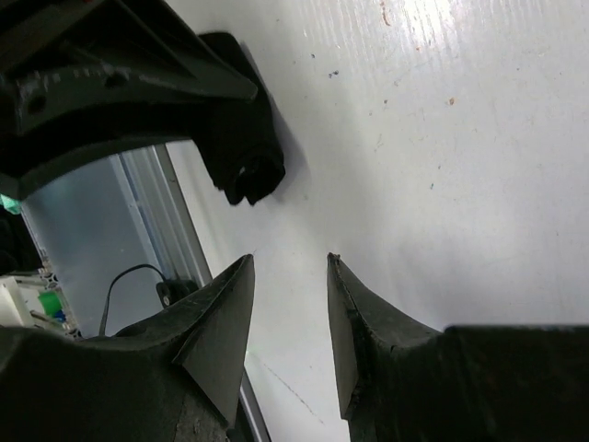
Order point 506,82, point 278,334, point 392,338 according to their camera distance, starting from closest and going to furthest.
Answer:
1. point 392,338
2. point 506,82
3. point 278,334

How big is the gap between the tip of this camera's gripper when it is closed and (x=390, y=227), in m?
0.074

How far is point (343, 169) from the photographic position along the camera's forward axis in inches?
8.08

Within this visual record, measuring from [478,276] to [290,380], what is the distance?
19.6 centimetres

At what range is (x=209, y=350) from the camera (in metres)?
0.082

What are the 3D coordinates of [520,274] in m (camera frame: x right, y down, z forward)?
(0.099, 0.025, 0.162)

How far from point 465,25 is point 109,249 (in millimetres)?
459

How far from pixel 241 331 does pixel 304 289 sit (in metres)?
0.138

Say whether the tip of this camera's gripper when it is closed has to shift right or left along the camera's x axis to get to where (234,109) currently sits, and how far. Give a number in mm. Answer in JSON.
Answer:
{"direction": "left", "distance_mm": 32}

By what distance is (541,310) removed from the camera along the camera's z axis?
0.530 ft

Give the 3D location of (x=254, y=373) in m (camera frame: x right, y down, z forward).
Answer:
(-0.045, 0.146, 0.340)

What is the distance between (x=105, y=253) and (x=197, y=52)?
0.372 m

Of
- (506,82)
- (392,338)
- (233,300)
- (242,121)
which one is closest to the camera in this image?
(392,338)

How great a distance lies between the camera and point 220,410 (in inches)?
3.62

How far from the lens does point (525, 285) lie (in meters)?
0.163

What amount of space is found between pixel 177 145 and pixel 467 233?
23.3 centimetres

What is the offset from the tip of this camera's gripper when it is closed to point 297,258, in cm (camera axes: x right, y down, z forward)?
(0.2, 0.9, 10.3)

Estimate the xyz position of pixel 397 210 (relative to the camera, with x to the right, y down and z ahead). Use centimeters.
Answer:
(5.1, -0.5, 19.2)

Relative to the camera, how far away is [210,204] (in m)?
0.298

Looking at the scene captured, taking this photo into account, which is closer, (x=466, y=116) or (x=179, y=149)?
(x=466, y=116)

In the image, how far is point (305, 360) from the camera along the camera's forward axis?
285 millimetres

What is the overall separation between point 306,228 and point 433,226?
0.085m

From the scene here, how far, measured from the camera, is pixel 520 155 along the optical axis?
0.148 m

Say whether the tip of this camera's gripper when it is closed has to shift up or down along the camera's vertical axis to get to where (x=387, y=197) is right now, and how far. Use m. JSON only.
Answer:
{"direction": "up", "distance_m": 0.030}

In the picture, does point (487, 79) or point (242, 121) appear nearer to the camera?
point (487, 79)

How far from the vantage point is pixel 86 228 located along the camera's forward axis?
0.492m
